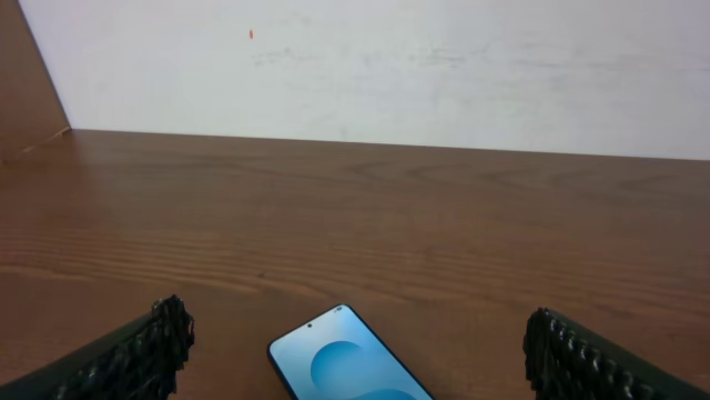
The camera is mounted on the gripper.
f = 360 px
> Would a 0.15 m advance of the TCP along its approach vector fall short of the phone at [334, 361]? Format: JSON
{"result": false}
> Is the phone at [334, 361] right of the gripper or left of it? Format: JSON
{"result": "left"}
